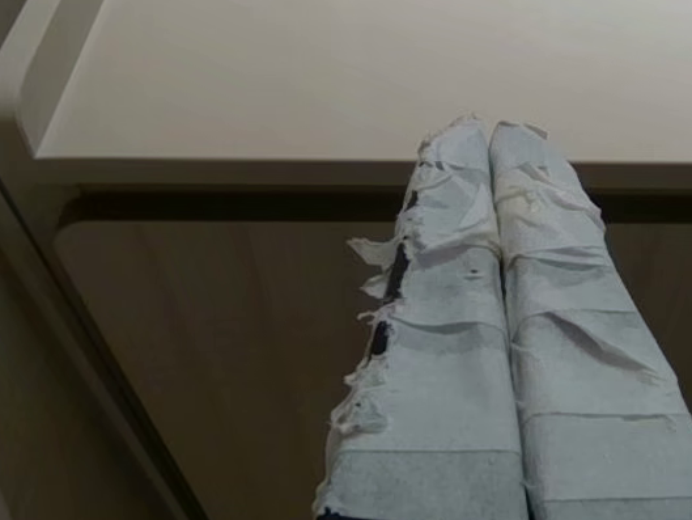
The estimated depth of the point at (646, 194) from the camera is 0.38 meters.
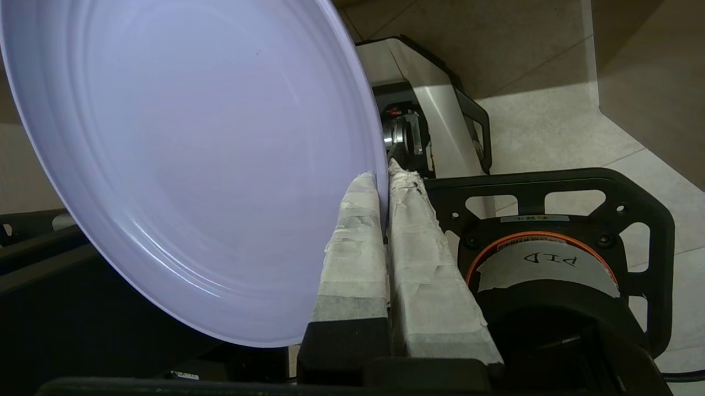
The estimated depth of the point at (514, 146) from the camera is 0.93 meters.
